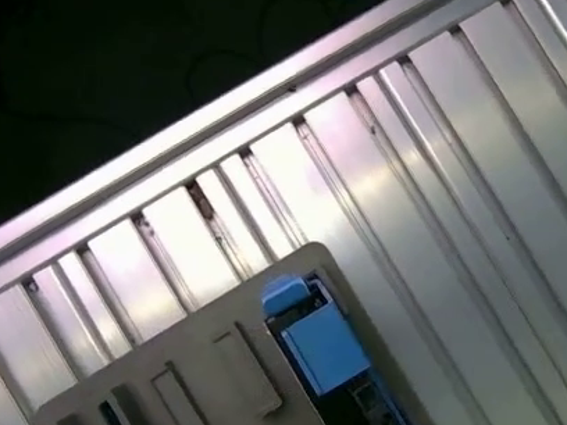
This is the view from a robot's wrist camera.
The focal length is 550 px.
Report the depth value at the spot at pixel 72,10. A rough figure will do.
Estimated at 1.27 meters.
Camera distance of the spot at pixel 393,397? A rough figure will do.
0.33 meters.
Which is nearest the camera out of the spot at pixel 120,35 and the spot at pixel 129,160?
The spot at pixel 129,160 is nearer.
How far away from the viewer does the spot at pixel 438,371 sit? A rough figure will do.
0.33 meters.
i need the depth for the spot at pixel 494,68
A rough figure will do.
I'd say 0.36 meters.
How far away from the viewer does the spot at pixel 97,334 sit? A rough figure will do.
The depth is 0.35 meters.
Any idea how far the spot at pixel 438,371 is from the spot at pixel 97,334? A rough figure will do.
My estimate is 0.22 meters.
